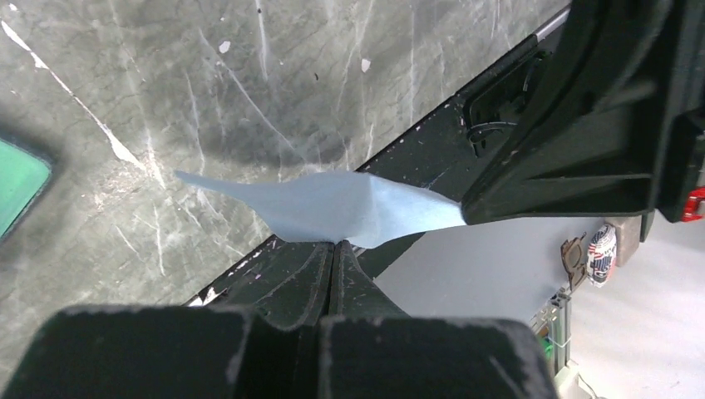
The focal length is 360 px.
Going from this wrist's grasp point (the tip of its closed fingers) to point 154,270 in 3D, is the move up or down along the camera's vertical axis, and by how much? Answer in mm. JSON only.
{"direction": "down", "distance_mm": 31}

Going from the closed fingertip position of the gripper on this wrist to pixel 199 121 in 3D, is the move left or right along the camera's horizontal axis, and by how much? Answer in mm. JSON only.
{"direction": "left", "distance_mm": 91}

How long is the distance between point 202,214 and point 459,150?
25.5cm

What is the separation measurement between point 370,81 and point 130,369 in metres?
0.280

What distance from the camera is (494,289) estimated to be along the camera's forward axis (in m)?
0.533

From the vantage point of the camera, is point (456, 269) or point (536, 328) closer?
point (456, 269)

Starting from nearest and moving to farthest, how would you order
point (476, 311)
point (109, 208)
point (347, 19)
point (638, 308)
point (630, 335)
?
1. point (109, 208)
2. point (347, 19)
3. point (476, 311)
4. point (638, 308)
5. point (630, 335)

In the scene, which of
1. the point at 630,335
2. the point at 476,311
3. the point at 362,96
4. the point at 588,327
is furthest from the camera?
the point at 588,327

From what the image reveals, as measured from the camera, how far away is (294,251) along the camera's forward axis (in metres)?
0.307

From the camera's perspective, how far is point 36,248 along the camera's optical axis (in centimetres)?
20.7

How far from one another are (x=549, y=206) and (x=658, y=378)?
163.8cm

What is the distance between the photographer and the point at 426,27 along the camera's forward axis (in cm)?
29.5

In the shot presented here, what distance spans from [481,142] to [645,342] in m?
1.320

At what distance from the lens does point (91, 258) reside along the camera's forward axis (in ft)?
0.739

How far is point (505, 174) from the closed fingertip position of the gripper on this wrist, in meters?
0.083

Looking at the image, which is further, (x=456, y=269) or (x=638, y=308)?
(x=638, y=308)

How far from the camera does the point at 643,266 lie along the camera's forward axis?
1007 millimetres

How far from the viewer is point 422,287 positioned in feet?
1.397

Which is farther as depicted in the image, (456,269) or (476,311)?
(476,311)

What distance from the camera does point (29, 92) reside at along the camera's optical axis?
0.181 m

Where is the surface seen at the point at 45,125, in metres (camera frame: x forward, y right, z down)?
(0.189, -0.163, -0.041)

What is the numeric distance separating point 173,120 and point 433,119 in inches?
8.75

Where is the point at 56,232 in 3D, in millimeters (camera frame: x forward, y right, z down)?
(210, -174, 18)

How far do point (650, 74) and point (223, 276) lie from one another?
27.8cm

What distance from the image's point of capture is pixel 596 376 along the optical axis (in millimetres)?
1573

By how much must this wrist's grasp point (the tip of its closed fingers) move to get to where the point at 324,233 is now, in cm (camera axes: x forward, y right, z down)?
(0.1, -0.5, -0.4)

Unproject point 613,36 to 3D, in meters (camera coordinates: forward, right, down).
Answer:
(0.118, 0.087, -0.055)
